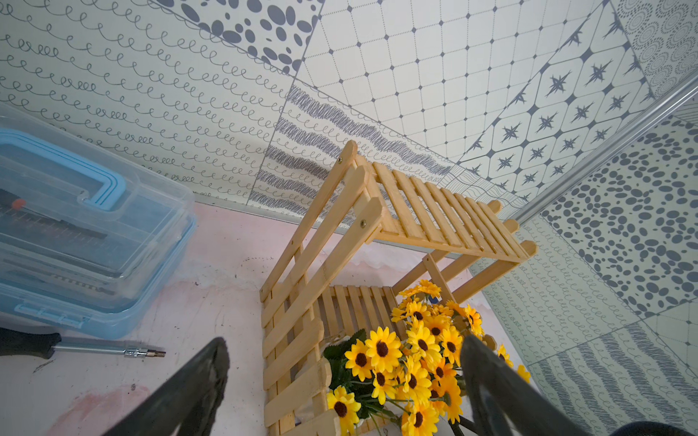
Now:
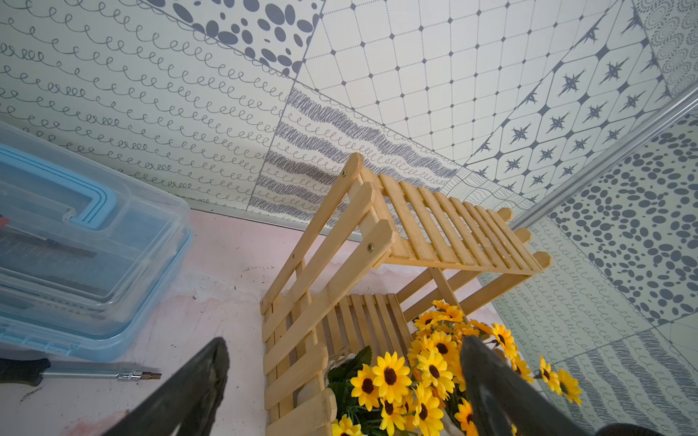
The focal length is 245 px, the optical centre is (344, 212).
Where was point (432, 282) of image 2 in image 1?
[426, 274]
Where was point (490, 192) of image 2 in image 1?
[483, 189]
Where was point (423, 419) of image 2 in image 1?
[412, 387]
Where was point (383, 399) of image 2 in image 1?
[375, 370]
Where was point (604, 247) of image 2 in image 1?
[593, 243]
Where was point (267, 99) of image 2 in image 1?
[268, 96]
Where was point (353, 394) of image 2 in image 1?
[347, 366]
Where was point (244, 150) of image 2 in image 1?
[245, 145]
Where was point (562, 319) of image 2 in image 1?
[554, 315]
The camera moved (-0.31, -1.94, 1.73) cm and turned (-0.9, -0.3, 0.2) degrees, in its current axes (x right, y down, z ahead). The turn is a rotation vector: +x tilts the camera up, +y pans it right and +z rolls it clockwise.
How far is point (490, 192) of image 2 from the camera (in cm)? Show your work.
Match in image 1: (483, 189)
Lens distortion: small
Without the rotation = (483, 189) rotated by (0.9, 0.3, -0.2) degrees = (485, 185)
Parallax in y = 185 − 192 = -7 px, too small to triangulate
Estimated depth ≈ 66.1 cm
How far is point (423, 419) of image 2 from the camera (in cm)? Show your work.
Match in image 1: (412, 387)
Lens distortion: small, but non-square pixels can throw off triangulation
Estimated depth ≈ 21.6 cm
